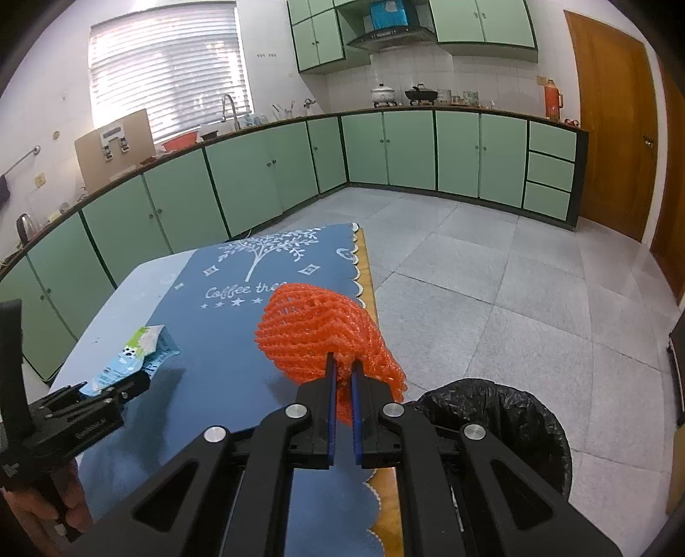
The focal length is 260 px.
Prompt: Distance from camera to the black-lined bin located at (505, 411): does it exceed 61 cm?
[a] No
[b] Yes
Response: [a] No

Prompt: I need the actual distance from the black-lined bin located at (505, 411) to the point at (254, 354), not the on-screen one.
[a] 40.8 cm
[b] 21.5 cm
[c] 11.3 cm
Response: [a] 40.8 cm

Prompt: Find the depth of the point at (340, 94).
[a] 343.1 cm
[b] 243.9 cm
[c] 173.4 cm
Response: [b] 243.9 cm

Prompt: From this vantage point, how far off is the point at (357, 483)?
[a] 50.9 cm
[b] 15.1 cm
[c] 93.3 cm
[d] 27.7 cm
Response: [b] 15.1 cm

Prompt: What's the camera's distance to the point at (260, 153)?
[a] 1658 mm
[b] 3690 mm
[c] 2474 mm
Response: [a] 1658 mm

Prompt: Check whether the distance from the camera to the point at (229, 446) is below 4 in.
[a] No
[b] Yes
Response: [b] Yes

